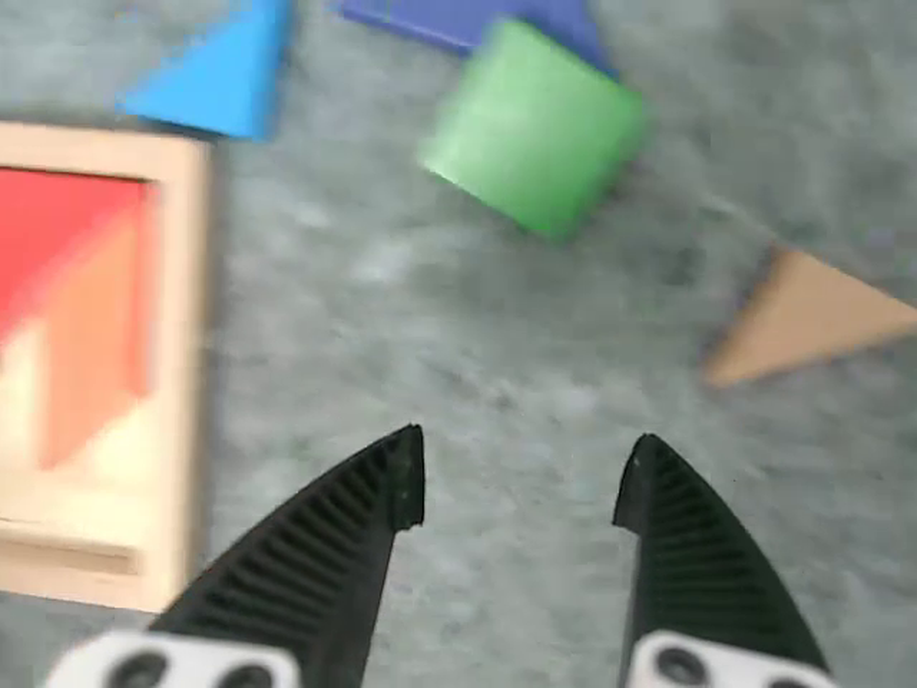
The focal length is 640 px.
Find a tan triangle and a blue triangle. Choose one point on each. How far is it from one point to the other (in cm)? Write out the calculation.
Tan triangle: at (801, 314), depth ≈ 14.0 cm
Blue triangle: at (214, 72), depth ≈ 14.5 cm
Offset in the image plane ≈ 14.0 cm
Depth offset = 14.5 - 14.0 = 0.5 cm
Total distance = √(offset in the image plane² + depth offset²) = √(14.0² + 0.5²) = 14.0 cm
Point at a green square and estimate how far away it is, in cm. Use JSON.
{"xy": [539, 121], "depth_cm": 13.5}
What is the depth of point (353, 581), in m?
0.09
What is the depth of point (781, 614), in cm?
8.3
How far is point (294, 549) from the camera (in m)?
0.09
